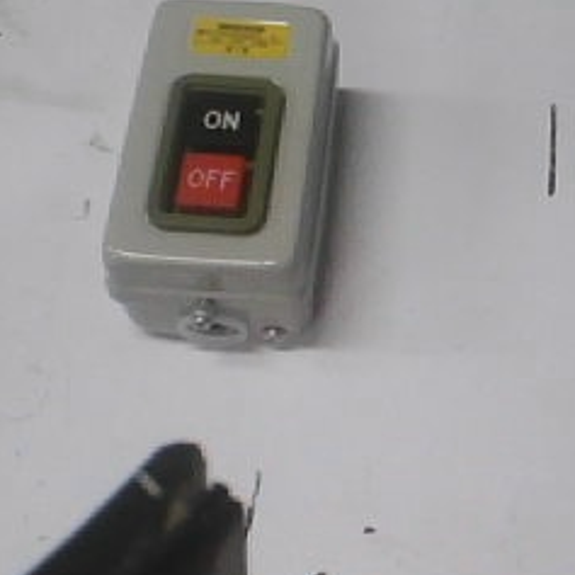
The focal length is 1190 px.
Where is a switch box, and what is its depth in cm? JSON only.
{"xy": [212, 236], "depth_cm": 33.1}
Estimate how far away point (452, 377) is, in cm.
36.6
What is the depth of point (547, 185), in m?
0.40
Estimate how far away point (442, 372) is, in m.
0.37
